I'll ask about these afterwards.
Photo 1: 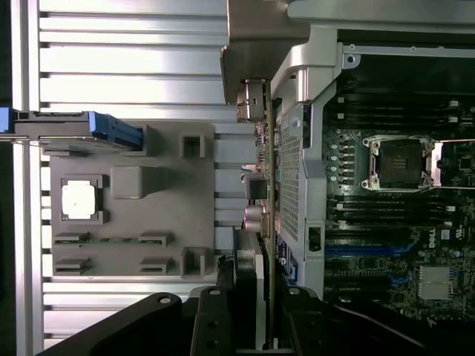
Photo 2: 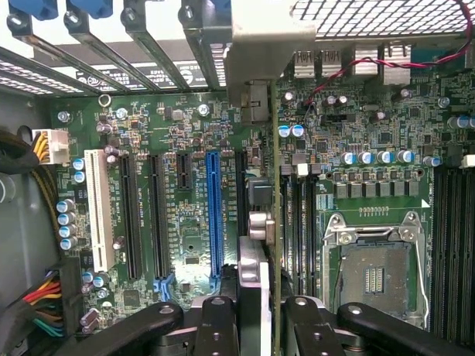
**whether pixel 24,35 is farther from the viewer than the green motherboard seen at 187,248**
No.

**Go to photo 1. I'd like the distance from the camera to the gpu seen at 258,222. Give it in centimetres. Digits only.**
13.7

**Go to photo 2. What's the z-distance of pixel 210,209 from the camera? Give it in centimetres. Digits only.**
21.3

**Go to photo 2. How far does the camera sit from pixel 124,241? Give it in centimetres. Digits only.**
21.9

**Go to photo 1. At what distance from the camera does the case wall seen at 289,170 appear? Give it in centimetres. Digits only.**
29.7

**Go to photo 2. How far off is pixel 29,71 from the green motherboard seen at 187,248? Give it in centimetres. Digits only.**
14.3

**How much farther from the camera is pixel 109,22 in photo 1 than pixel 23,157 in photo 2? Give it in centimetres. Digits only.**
21.3

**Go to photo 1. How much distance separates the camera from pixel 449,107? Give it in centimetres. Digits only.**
36.9

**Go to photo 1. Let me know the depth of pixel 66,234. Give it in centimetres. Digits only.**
37.5

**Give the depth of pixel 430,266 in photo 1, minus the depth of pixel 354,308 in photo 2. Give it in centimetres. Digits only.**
28.7

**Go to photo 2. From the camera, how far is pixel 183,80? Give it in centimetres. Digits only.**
18.7

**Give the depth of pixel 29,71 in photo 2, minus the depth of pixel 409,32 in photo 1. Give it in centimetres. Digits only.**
-7.8

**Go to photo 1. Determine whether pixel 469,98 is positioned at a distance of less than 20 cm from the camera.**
No.

